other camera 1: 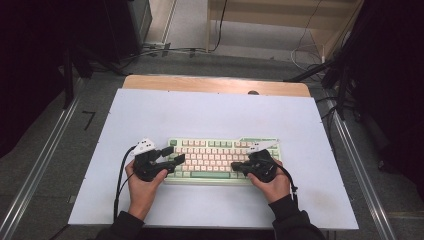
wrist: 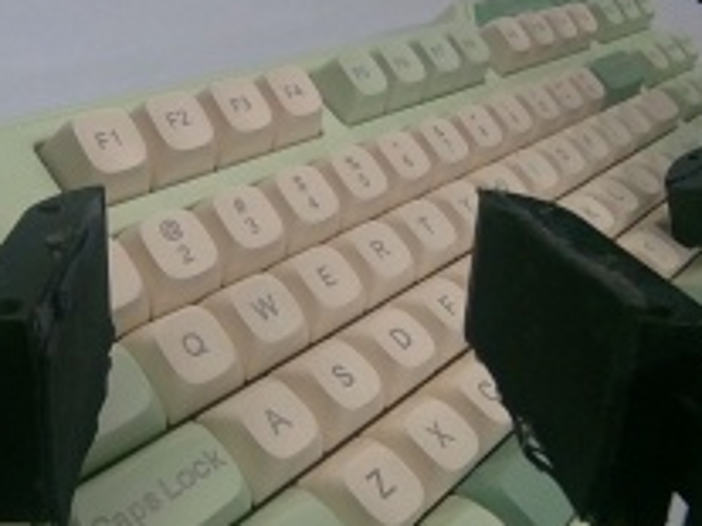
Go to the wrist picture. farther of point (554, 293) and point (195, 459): Point (195, 459)
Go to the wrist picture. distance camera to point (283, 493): 5 inches
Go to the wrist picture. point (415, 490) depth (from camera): 5 inches
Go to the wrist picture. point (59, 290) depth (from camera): 3 inches
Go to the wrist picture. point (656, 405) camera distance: 3 inches
